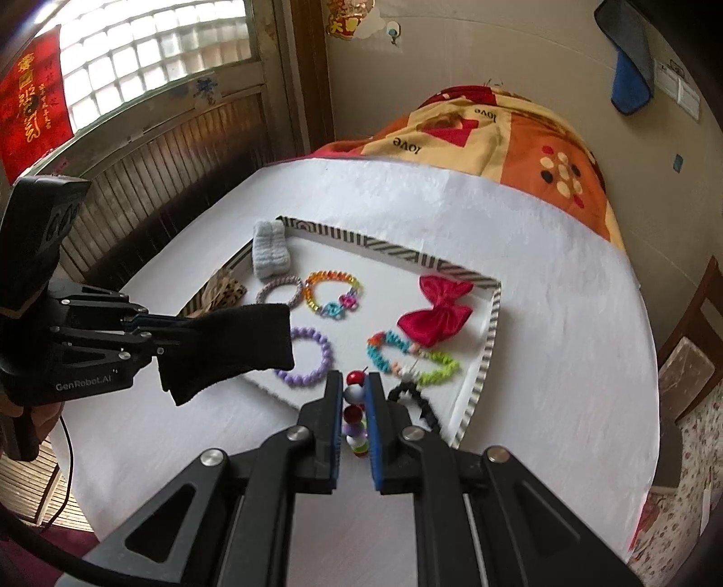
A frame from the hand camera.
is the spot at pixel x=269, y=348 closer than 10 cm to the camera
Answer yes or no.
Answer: no
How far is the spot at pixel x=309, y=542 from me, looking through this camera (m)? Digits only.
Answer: 0.173
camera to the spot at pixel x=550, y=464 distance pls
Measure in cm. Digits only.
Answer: 19.0
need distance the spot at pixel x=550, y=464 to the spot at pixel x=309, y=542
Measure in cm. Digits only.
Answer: 24.1
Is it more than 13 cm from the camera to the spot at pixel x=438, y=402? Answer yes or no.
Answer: yes
